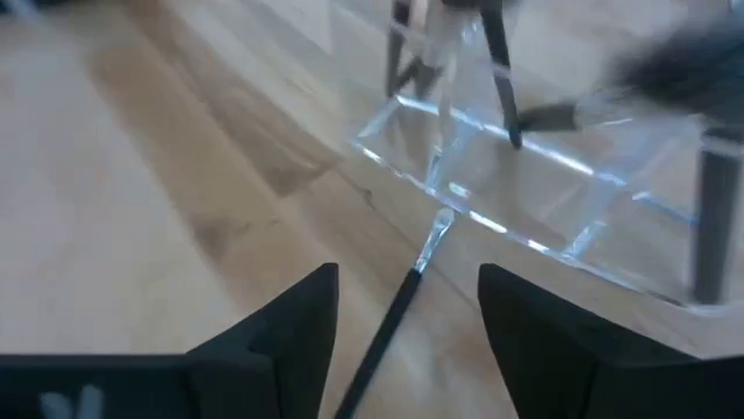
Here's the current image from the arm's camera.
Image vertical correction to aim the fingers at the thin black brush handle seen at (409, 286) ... Down
